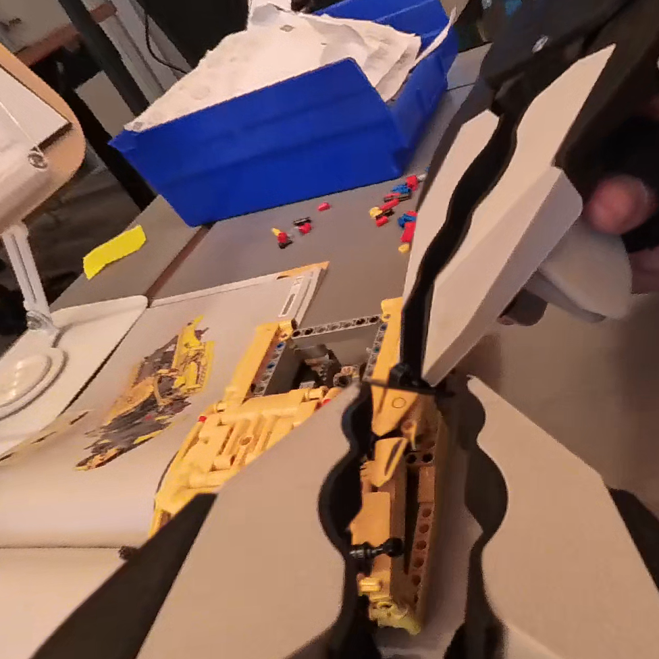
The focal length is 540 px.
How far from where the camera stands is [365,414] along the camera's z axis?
122mm

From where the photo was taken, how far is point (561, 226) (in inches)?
5.74

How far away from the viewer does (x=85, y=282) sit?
68.0 cm

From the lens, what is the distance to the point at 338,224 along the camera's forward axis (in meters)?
0.505

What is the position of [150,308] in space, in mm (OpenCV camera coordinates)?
(-155, -9, 546)

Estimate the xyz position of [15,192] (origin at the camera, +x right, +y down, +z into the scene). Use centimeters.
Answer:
(-21.0, -8.5, 45.1)

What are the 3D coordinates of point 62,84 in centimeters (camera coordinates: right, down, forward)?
(-79.9, -72.2, 207.7)

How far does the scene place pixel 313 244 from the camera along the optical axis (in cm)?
49.8

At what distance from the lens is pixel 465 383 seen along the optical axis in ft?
0.446

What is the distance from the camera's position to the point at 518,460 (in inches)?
3.72

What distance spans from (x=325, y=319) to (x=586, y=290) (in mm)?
250

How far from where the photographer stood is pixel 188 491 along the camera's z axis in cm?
21.6

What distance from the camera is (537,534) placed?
0.250ft
